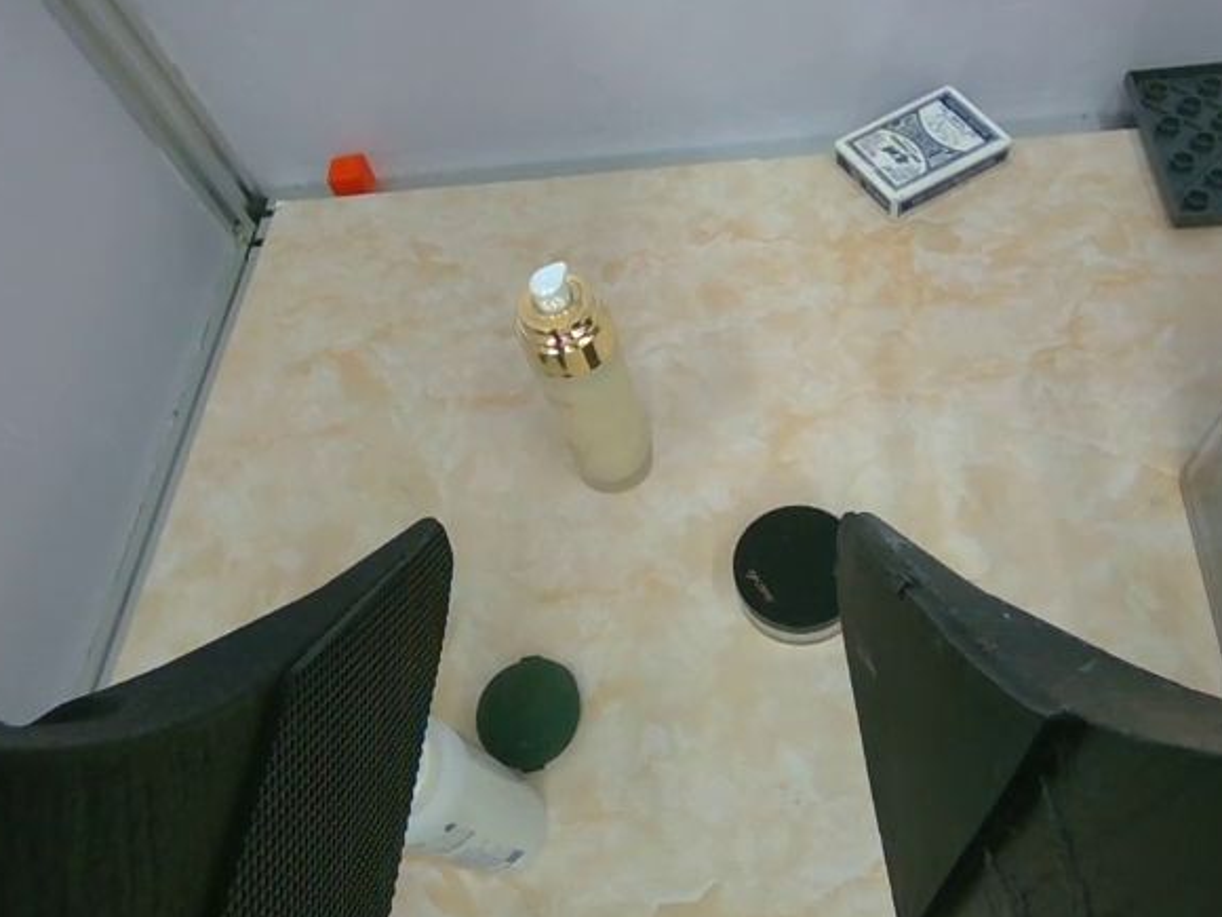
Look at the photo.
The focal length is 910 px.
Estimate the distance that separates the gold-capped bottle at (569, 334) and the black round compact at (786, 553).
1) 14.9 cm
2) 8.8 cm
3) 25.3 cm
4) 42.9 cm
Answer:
1
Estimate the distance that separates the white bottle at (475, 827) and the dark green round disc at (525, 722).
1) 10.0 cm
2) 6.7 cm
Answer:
1
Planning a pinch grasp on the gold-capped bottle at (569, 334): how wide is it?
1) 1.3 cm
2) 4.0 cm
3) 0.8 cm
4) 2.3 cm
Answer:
2
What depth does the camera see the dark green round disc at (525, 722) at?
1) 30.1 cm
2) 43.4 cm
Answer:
2
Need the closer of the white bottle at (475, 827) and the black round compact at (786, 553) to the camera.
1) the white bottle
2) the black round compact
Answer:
1
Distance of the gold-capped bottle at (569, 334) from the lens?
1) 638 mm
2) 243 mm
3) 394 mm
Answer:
3
